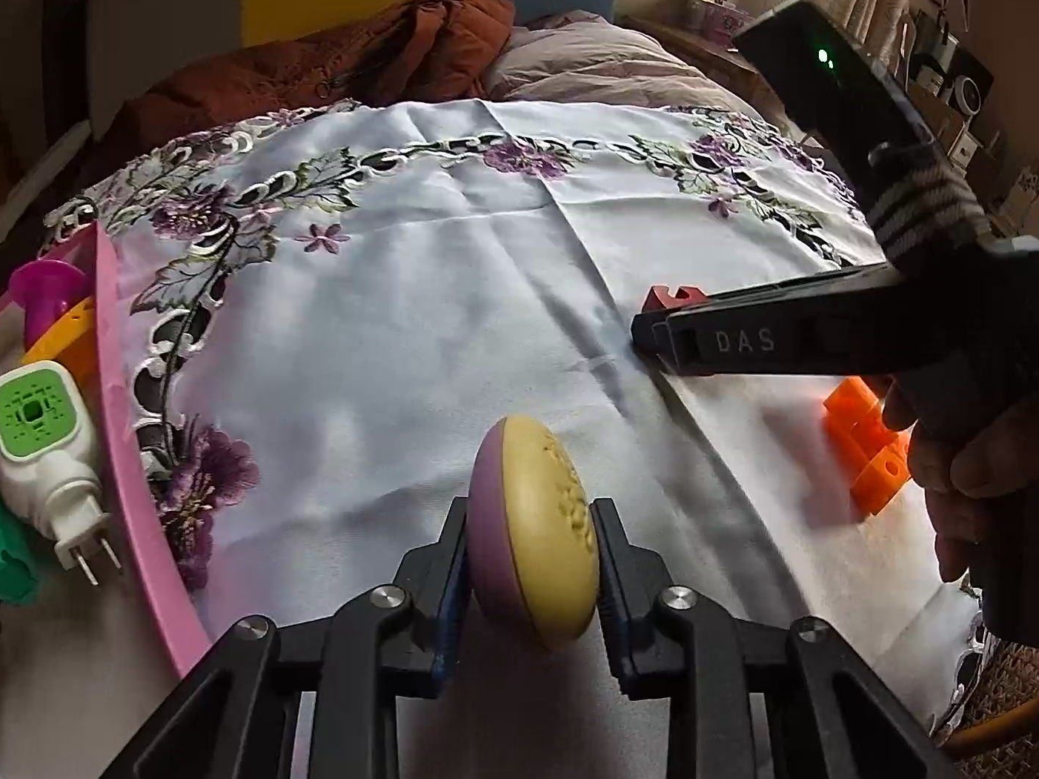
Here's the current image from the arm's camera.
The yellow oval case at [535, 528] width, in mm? 28 millimeters
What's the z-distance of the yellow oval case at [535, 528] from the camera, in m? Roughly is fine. 0.09 meters
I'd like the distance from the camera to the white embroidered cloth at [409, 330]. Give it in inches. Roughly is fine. 7 inches
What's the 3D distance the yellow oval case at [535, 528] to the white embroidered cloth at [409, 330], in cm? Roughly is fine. 12 centimeters
